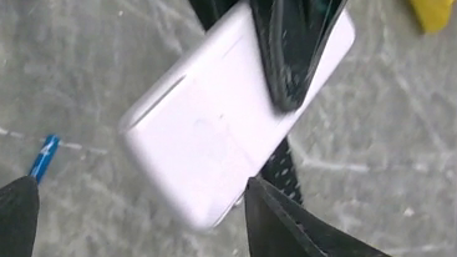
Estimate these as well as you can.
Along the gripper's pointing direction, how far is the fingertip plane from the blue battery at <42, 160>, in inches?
That'd be 5.8 in.

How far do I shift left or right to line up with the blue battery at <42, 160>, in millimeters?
Close to 85 mm to the left.

